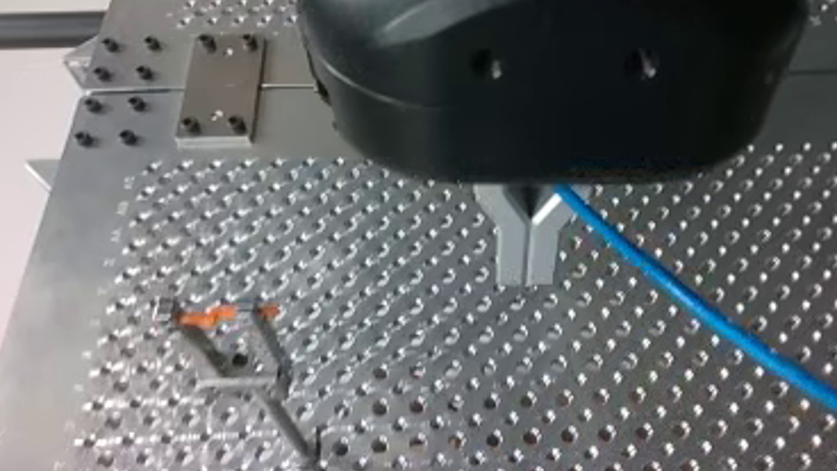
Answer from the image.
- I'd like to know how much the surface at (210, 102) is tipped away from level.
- 1 deg
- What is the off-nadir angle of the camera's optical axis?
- 32 deg
